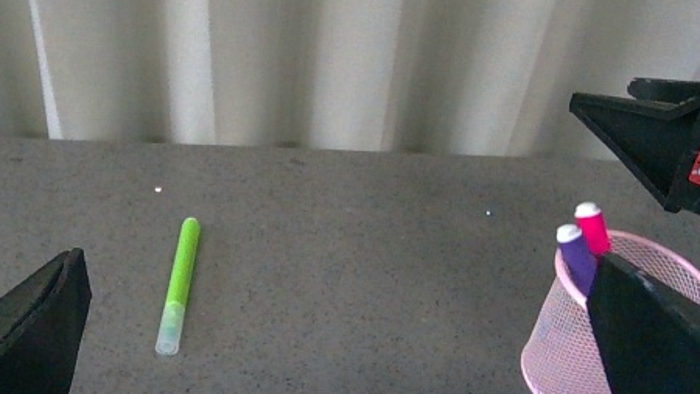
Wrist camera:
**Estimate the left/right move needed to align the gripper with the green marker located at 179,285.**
left by 81 mm

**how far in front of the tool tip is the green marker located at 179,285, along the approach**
273 mm

